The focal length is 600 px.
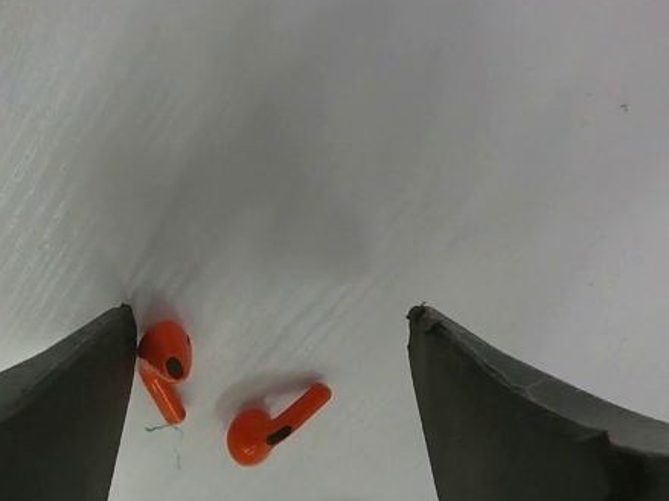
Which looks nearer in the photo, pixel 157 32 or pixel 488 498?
pixel 488 498

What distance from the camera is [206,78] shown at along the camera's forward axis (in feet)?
0.44

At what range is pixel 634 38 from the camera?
166 millimetres

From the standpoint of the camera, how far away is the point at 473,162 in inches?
6.45

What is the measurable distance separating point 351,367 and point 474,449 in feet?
0.24

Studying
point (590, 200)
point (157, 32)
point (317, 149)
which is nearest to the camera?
point (157, 32)

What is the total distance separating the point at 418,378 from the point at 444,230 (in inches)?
1.78

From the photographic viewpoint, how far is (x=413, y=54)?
0.15 metres

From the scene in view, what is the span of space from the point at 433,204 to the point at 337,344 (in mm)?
48

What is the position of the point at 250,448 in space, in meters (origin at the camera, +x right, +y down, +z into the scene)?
(-0.023, 0.055, 0.163)

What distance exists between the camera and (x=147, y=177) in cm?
13.7

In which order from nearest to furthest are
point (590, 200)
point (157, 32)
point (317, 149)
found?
point (157, 32) → point (317, 149) → point (590, 200)

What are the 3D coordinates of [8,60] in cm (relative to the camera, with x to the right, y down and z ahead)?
(-6.9, -4.0, 11.9)

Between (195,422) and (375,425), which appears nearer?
(195,422)

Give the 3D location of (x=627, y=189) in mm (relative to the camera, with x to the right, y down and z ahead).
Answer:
(86, -18, 184)

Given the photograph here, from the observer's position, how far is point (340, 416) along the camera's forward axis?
181 mm

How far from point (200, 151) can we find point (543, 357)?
0.13 metres

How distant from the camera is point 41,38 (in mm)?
120

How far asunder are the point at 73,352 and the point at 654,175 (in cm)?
16.9

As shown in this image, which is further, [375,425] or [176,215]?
[375,425]

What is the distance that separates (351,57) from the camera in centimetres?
14.3

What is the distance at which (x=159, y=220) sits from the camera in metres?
0.14
